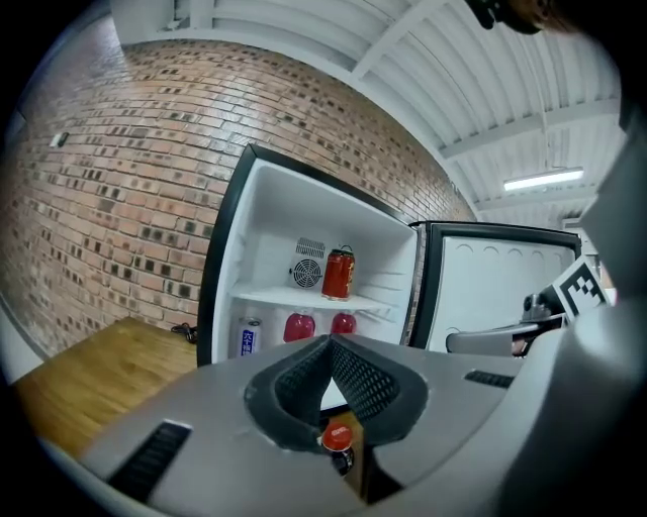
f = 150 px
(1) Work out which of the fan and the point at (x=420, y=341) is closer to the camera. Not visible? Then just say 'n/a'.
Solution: It's the point at (x=420, y=341).
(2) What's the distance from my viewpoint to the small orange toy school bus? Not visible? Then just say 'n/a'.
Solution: n/a
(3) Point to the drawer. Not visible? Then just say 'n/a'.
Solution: n/a
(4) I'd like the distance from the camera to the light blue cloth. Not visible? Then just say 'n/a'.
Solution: n/a
